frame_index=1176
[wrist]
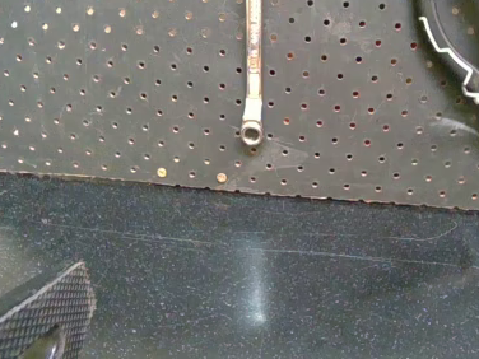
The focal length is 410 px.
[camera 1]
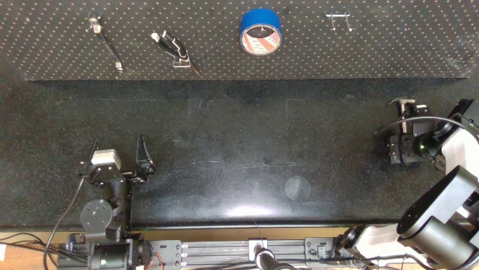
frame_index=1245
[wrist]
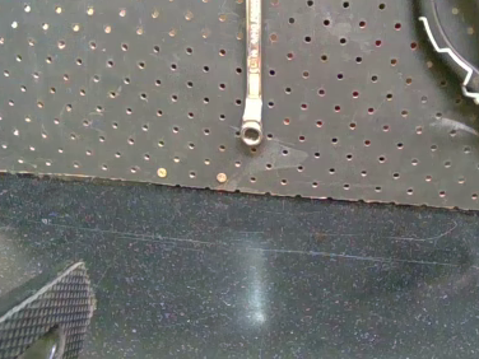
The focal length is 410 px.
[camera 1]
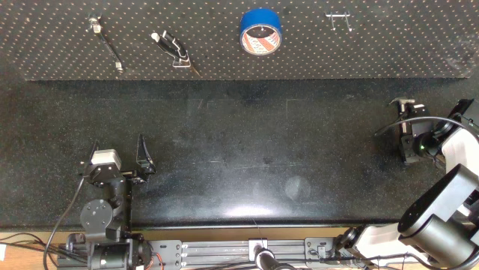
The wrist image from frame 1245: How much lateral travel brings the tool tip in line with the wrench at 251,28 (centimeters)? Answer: 3.6 to the left
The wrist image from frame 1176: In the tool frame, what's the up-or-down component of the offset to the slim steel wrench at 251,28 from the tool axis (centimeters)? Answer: 0.6 up
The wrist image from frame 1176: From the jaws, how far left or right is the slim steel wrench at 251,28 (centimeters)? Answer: 3.6 to the left
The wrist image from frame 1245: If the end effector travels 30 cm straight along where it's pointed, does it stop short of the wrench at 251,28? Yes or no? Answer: no
